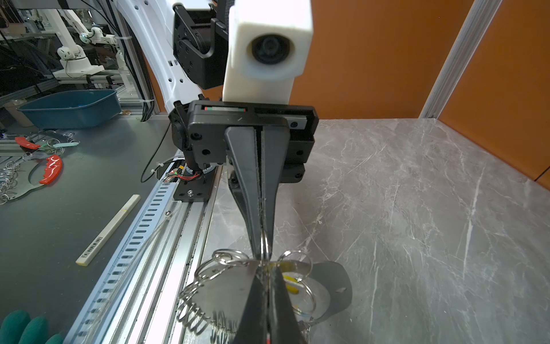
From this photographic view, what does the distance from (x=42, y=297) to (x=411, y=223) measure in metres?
0.56

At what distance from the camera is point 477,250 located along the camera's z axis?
0.31m

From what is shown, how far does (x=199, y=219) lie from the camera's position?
0.36 m

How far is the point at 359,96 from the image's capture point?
2.238ft

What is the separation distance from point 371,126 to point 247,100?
1.961 feet

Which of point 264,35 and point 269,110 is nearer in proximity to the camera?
point 264,35

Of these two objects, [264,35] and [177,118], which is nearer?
[264,35]

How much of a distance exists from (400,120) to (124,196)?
0.82 meters

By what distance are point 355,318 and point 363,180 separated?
0.865 feet

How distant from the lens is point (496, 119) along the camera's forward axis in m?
0.53

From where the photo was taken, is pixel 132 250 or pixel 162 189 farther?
pixel 162 189

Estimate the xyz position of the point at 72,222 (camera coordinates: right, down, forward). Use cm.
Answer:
(-34.7, 9.4, 34.2)

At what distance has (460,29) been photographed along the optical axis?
581mm

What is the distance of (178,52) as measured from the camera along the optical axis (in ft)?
0.79

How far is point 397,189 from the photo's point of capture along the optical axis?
16.10 inches

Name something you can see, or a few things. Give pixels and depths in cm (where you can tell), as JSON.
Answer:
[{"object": "flat plate", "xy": [223, 292], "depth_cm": 11.9}, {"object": "yellow key", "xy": [290, 287]}, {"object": "blue tub", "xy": [71, 117], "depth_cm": 57.0}]

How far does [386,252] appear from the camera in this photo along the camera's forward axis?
30.3 cm

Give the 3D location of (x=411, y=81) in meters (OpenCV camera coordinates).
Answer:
(0.491, -0.270, 0.662)
